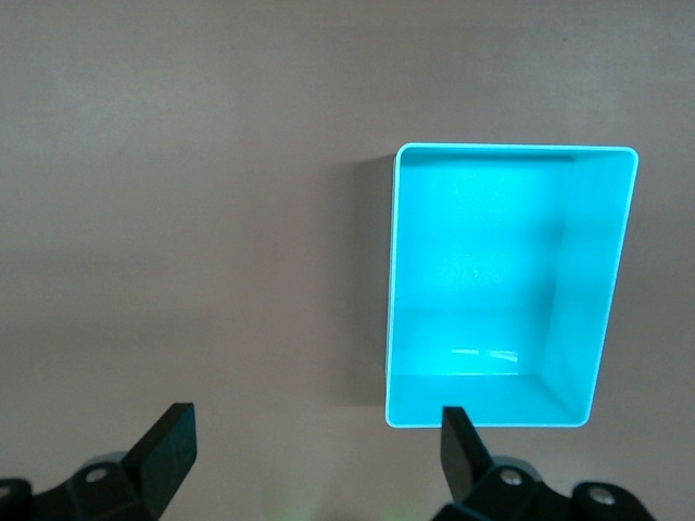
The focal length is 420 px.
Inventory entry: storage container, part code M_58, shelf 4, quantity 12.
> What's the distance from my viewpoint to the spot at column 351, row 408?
594 millimeters
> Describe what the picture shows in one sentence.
An empty bright blue rectangular bin sits on a plain grey-brown surface, with two black gripper fingers visible at the bottom edge.
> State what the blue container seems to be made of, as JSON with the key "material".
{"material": "plastic"}
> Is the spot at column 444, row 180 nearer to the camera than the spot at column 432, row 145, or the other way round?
the spot at column 432, row 145
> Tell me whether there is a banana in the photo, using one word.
No
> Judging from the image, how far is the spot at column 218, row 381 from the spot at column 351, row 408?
189 millimeters
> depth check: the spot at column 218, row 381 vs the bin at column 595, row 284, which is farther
the spot at column 218, row 381
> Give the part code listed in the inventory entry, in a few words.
Part code M_58
